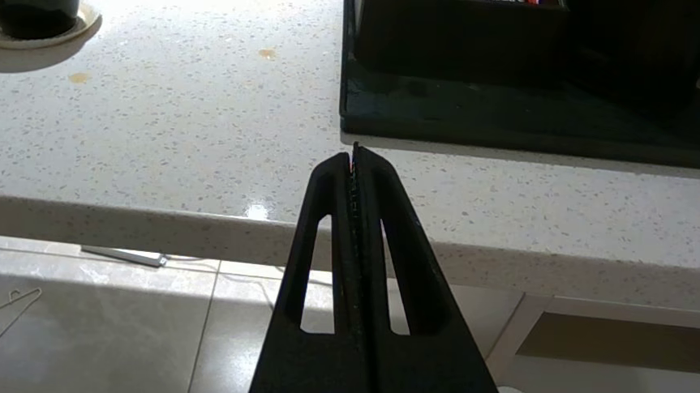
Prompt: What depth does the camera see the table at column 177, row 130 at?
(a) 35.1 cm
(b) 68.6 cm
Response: a

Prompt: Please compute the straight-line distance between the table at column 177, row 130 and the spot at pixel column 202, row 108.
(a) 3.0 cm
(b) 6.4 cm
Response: a

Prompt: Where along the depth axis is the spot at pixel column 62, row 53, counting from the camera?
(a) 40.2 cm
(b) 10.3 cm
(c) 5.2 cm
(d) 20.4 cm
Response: a

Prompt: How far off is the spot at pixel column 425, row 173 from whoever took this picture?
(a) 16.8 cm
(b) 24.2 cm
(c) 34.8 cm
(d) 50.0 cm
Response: c

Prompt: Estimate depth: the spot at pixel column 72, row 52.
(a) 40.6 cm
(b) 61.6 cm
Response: a

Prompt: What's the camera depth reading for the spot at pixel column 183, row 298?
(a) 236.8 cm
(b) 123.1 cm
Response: b

